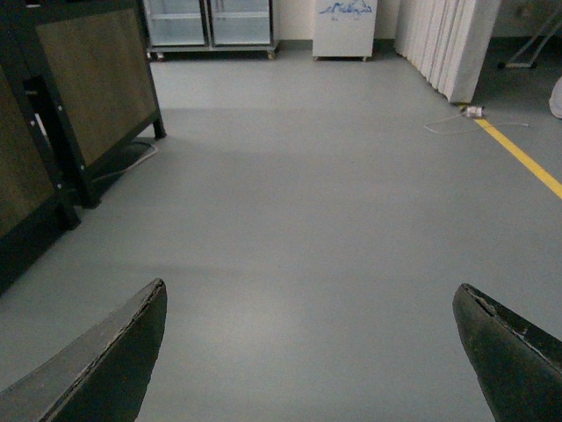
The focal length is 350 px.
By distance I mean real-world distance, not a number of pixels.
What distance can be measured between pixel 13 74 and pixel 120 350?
1138mm

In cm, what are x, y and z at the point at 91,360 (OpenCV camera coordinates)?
(-3.7, 2.8, 6.7)

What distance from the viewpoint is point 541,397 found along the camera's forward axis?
70 millimetres

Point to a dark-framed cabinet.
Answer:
(89, 79)

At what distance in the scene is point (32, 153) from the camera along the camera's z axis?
977 millimetres

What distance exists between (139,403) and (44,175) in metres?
1.163

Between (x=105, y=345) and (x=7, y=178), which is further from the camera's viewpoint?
(x=7, y=178)

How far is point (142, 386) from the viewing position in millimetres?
86

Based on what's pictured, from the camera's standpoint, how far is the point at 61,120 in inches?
41.68

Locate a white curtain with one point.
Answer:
(448, 45)

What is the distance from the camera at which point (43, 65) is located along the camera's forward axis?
3.263 feet

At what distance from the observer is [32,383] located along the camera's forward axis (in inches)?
2.45

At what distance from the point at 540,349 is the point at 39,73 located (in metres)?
1.248

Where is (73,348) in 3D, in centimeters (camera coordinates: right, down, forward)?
(-4.2, 2.7, 7.1)

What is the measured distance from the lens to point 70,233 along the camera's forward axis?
1077mm

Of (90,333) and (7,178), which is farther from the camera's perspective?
(7,178)

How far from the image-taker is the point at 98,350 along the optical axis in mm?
70
